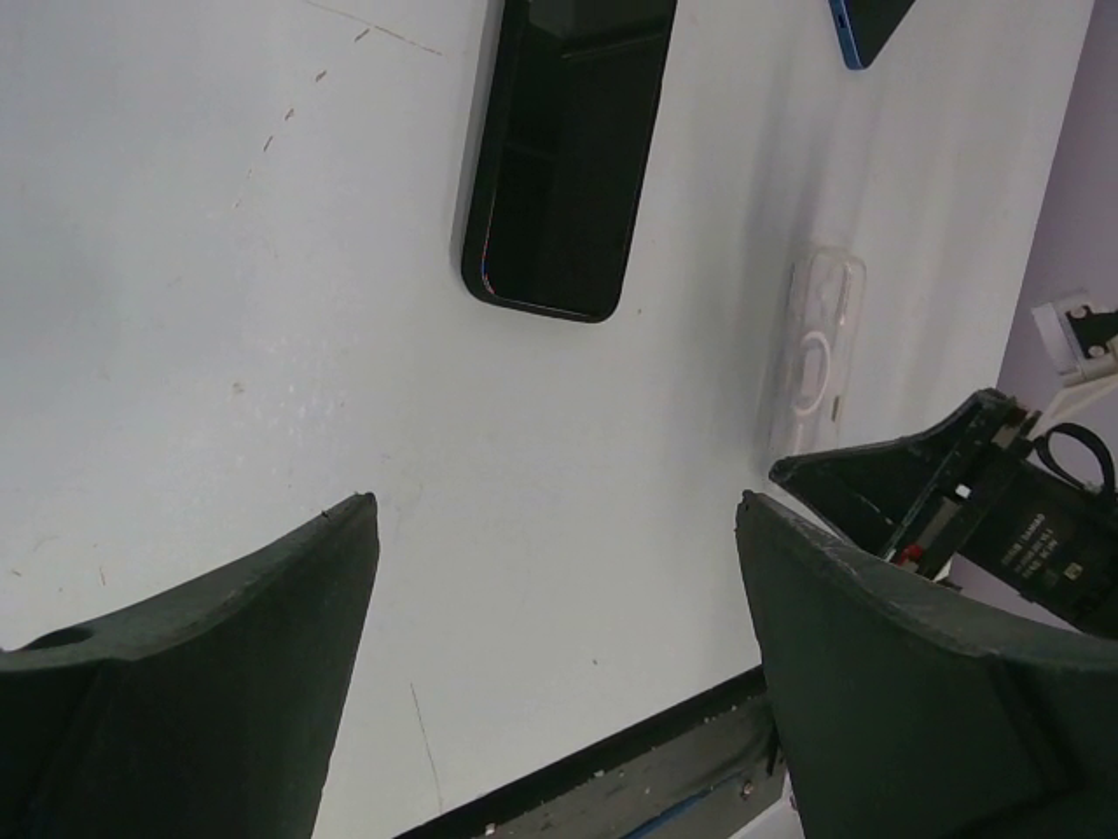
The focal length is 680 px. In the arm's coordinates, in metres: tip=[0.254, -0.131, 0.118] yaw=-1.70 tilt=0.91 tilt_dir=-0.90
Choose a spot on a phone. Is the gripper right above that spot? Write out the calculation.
Phone: at (580, 62)
Where the gripper would land: (342, 410)
Error right in the picture ≈ 0.101 m
Error up in the picture ≈ 0.119 m
Picture right, in the arm's axes = (cos(yaw), sin(yaw)) = (cos(-1.70), sin(-1.70)) = (-0.129, -0.992)
Picture up, in the arm's axes = (-sin(yaw), cos(yaw)) = (0.992, -0.129)
Move = error right * picture right + error up * picture up = 0.101 * (-0.129, -0.992) + 0.119 * (0.992, -0.129) = (0.105, -0.116) m
Target = tip + move = (0.254, -0.131) + (0.105, -0.116) = (0.359, -0.247) m
Distance to move = sqrt(0.105^2 + (-0.116)^2) = 0.156 m
Lined up (within 0.02 m)? 0.156 >= 0.02, so no
